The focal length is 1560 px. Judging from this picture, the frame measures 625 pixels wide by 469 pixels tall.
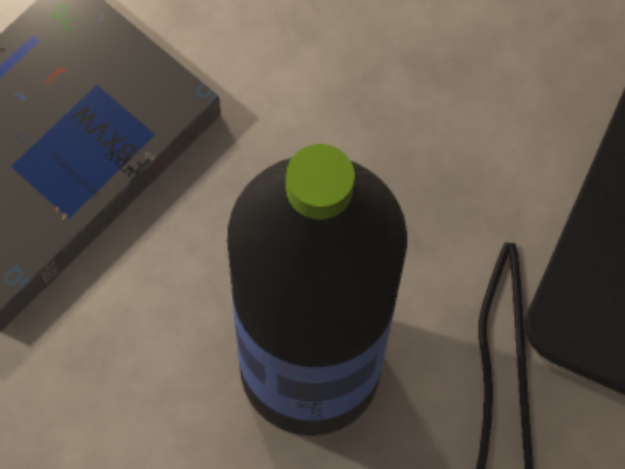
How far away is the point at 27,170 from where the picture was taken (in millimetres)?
994

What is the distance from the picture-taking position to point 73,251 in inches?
39.10

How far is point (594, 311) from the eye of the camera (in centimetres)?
98.8

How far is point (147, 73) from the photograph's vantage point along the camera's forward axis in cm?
102.0

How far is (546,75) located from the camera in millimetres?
1056

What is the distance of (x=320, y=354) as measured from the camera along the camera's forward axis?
2.621 ft

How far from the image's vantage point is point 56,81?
1.02m
